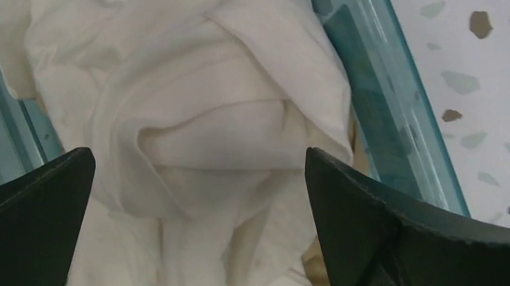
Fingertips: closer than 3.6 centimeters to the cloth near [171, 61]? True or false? False
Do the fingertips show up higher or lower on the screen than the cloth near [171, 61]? Lower
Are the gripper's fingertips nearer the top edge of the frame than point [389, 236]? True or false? True
